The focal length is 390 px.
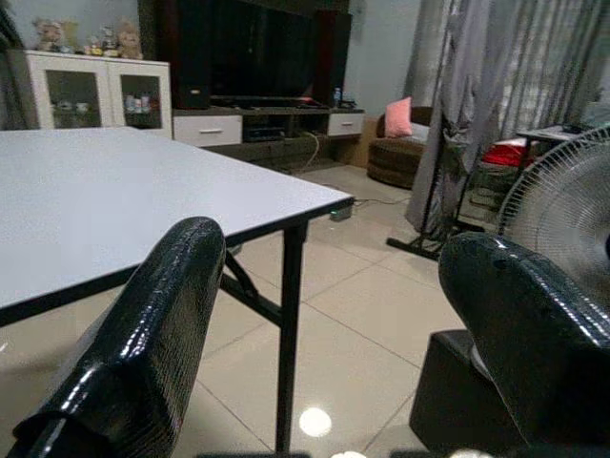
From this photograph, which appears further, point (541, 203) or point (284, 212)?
point (541, 203)

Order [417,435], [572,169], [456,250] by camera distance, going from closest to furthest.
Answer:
[456,250]
[572,169]
[417,435]

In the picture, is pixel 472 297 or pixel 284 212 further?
pixel 284 212

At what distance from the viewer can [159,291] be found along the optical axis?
0.07 metres

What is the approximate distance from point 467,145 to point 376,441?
4.130 ft

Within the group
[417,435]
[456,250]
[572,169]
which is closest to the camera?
[456,250]

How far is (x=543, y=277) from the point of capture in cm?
7.0

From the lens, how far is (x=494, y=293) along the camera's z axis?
78 mm

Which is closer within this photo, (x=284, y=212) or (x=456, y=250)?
(x=456, y=250)

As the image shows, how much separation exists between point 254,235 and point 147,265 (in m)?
0.39

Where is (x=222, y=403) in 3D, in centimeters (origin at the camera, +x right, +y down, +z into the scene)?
(-19.9, 43.6, 94.9)

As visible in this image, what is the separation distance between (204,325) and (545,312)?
0.07 m

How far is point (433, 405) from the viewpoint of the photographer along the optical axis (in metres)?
0.88

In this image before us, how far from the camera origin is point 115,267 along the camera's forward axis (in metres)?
0.34

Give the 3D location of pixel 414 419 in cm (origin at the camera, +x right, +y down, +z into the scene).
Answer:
(26.4, 46.7, 93.0)

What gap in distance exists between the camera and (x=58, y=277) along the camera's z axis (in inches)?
12.52

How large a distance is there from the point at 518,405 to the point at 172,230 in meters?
0.08

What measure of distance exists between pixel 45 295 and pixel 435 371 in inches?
31.51

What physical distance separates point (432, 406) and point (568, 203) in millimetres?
521

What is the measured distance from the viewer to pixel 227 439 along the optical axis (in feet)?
2.86

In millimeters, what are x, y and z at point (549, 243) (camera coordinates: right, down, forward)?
(436, 34, 687)

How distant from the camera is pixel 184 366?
7.1 centimetres

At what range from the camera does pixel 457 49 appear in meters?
1.49
